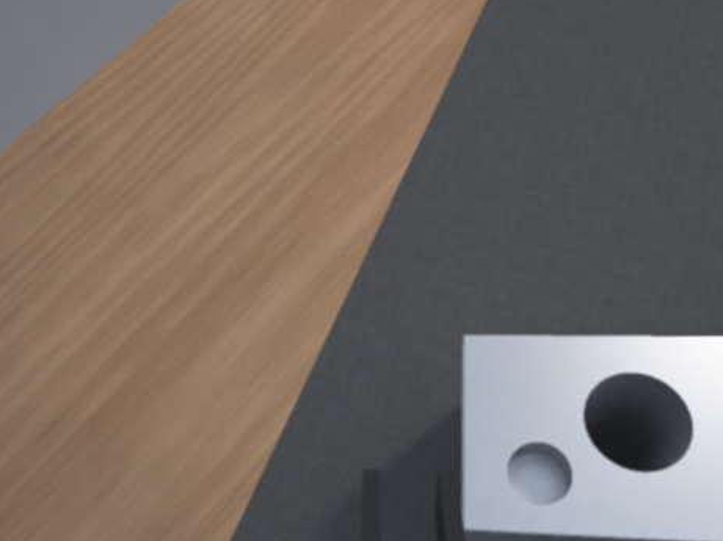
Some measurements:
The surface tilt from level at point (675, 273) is 0 deg.
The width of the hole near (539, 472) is 0.9 inches.
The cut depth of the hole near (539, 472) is 0.6 inches.
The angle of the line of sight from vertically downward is 32 deg.
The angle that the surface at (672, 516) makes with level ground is 0 deg.
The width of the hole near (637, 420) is 1.4 inches.
